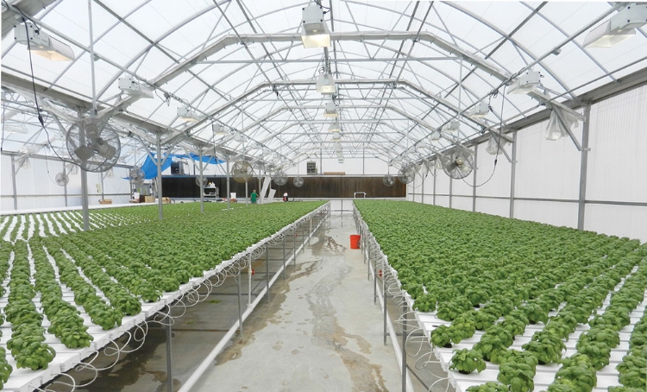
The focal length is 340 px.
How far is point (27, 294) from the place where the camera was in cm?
333

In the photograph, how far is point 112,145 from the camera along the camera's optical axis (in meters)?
5.14

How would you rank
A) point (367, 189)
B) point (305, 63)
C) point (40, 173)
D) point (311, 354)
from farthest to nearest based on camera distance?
point (367, 189)
point (40, 173)
point (305, 63)
point (311, 354)

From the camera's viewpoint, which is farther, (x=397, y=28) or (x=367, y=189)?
(x=367, y=189)

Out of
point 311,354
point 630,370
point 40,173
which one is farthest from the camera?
point 40,173

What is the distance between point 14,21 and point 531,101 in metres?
13.0

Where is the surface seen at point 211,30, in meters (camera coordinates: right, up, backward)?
(-3.14, 4.64, -9.57)

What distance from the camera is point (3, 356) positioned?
212 centimetres

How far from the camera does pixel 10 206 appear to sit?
21281mm

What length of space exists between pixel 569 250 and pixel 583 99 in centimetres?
566

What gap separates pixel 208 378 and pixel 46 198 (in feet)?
87.2

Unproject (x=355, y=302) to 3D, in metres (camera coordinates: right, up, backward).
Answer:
(0.69, -2.27, -7.26)

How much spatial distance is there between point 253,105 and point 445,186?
1372 cm

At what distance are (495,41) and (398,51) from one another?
3147mm

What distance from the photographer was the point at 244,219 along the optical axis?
1089 cm

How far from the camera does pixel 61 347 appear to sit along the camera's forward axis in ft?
7.82

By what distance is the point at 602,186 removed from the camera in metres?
8.67

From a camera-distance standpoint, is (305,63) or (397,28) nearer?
(397,28)

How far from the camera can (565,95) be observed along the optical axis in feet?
30.8

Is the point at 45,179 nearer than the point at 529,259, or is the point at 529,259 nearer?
the point at 529,259

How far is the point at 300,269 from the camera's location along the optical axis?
10.3 m

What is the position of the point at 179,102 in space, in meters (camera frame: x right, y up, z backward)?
(-5.56, 3.62, -13.18)

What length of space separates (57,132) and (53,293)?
22236 millimetres
